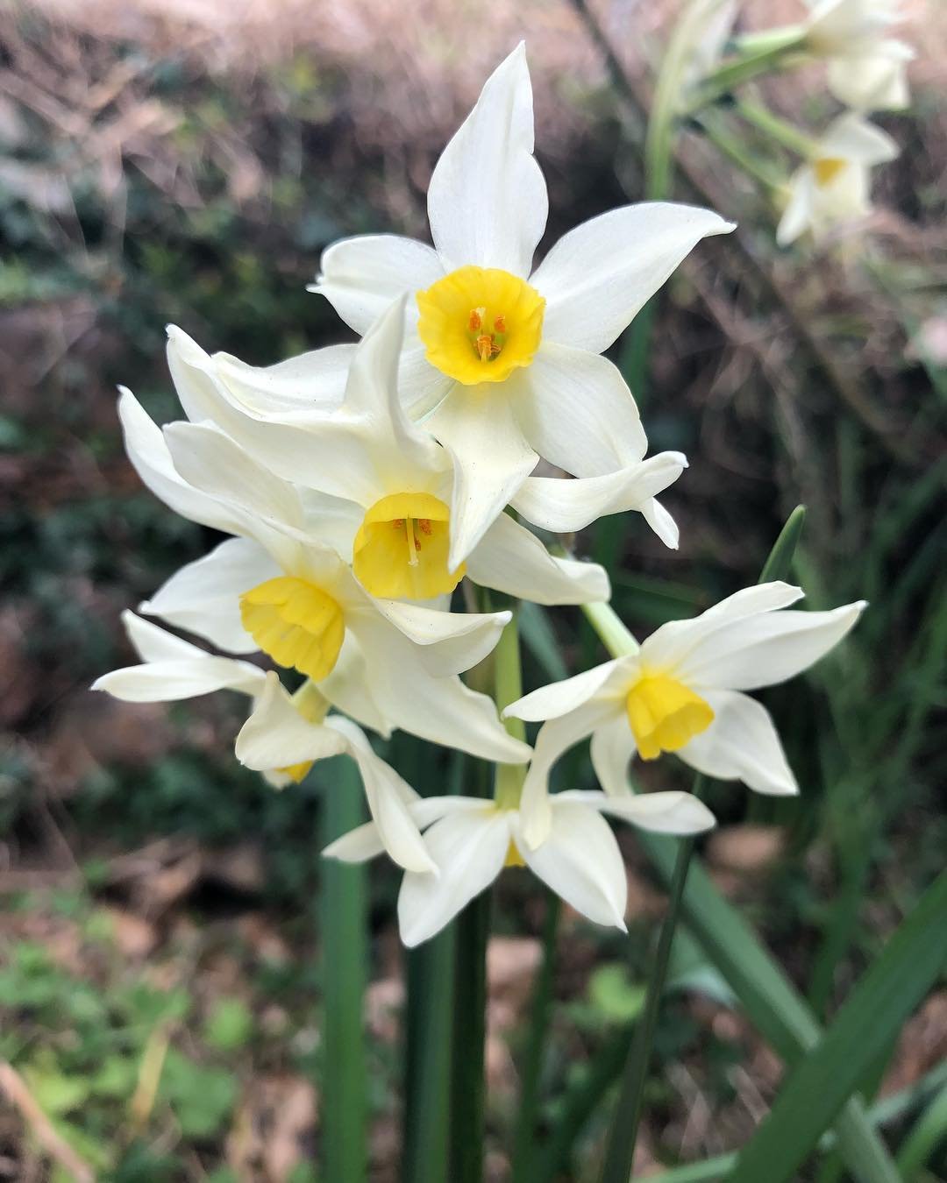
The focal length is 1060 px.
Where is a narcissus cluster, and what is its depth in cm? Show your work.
Position in the image: (444, 526)
Edges: (473, 895), (501, 64)
Span in pixels = sqrt((501 - 473)^2 + (895 - 64)^2) = 831 px
Actual span: about 8.1 cm
Depth = focal length * actual span / span in pixels = 1060 * 8.1 / 831 = 10.3 cm
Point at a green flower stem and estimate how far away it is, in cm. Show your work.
Position in the image: (503, 699)
Edges: (510, 808), (515, 609)
Span in pixels = sqrt((515 - 510)^2 + (808 - 609)^2) = 199 px
Actual span: about 2.1 cm
Depth = focal length * actual span / span in pixels = 1060 * 2.1 / 199 = 11.2 cm
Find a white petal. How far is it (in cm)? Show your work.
Position in the image: (491, 179)
Edges: (477, 264), (520, 44)
Span in pixels = sqrt((520 - 477)^2 + (264 - 44)^2) = 224 px
Actual span: about 2.2 cm
Depth = focal length * actual span / span in pixels = 1060 * 2.2 / 224 = 10.4 cm
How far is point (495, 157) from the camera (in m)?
0.101
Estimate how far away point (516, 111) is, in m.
0.098
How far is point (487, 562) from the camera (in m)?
0.098
